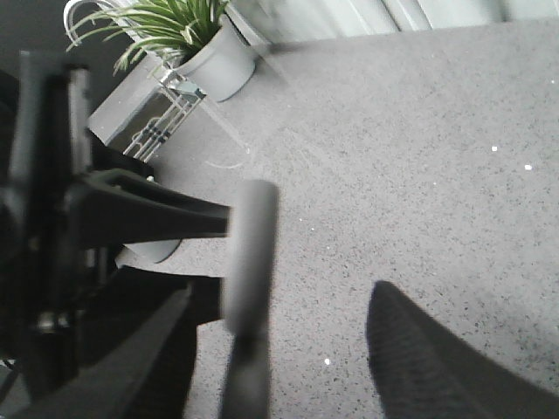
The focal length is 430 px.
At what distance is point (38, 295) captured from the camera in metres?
0.163

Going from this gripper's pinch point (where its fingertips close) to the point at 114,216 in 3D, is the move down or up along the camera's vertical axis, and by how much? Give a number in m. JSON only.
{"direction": "up", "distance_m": 0.026}

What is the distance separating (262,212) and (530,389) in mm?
76

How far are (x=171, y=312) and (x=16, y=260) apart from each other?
0.089 metres

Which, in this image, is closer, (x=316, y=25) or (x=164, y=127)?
(x=316, y=25)

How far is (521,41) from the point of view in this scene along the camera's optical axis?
520mm

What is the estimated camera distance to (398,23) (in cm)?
73.8

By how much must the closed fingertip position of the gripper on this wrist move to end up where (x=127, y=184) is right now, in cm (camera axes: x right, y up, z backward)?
(-6.6, 3.8, -6.3)

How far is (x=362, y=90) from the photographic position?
0.683m

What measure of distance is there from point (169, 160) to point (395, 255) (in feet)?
2.498

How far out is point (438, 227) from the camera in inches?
16.82

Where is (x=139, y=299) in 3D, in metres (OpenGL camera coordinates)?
(-0.060, -0.042, -0.181)

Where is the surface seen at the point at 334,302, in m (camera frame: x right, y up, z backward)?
(0.054, -0.108, -0.451)

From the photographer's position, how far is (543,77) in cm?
46.4

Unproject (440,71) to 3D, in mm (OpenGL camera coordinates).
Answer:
(215, 176, -585)

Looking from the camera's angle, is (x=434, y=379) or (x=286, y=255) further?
(x=286, y=255)

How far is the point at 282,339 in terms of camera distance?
1.524 feet

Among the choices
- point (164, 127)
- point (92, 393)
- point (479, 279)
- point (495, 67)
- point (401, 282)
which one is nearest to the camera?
point (92, 393)

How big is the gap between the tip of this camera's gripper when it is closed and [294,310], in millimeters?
373

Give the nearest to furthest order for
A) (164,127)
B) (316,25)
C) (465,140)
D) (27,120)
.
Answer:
1. (27,120)
2. (465,140)
3. (316,25)
4. (164,127)

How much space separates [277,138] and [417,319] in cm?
69.2

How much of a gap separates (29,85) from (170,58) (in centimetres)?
100.3

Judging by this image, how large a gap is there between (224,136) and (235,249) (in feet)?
2.768

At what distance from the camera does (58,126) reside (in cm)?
16.4

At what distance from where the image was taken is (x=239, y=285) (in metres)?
0.109

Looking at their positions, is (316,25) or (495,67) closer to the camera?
(495,67)

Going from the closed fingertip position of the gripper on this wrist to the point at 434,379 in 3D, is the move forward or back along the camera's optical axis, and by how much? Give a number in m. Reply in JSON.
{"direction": "back", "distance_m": 0.046}
